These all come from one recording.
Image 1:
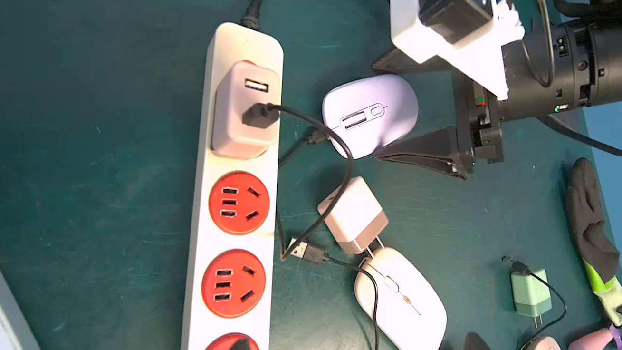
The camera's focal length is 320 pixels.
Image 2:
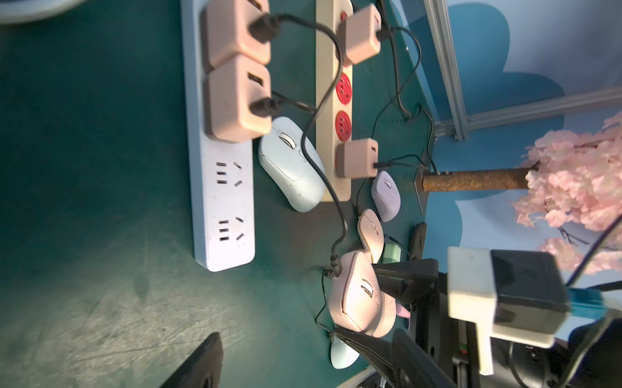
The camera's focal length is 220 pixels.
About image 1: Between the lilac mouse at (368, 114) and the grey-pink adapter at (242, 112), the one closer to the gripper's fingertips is the grey-pink adapter.
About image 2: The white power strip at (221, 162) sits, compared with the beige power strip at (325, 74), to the left in the photo.
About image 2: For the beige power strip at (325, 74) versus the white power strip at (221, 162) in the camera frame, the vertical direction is up.
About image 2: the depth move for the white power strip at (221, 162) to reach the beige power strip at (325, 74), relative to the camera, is farther
